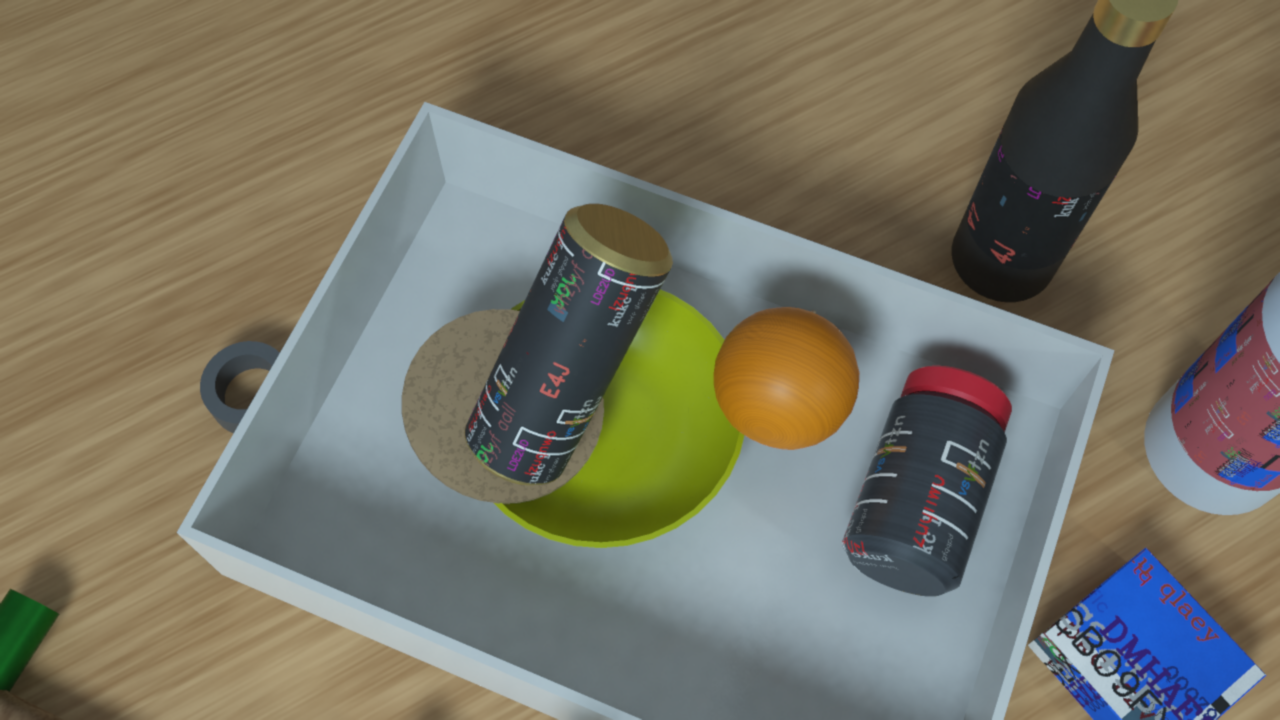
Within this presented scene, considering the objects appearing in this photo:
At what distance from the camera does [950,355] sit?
0.730 meters

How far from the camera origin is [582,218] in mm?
596

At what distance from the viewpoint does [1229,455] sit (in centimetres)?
65.5

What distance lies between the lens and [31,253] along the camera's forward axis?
2.536ft

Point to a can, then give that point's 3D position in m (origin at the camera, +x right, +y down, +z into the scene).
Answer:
(567,343), at (-0.032, -0.007, 0.603)

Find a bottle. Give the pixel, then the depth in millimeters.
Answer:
(1057, 154), 633 millimeters

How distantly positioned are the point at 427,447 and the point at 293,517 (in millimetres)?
91

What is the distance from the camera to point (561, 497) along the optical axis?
27.76 inches

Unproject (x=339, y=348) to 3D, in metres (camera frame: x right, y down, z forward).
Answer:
(-0.162, -0.006, 0.726)

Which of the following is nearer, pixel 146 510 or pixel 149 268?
pixel 146 510

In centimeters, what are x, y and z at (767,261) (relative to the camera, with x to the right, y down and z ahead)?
(6.8, -5.3, 72.0)

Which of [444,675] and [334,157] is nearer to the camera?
[444,675]

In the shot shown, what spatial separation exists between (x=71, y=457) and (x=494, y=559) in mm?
236

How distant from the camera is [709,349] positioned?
71.9cm

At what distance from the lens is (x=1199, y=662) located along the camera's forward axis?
652 mm

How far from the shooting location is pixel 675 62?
0.828 meters

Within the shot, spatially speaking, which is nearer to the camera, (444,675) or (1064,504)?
(1064,504)

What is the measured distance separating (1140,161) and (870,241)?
17.3 cm

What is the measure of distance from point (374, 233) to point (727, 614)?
0.889 feet
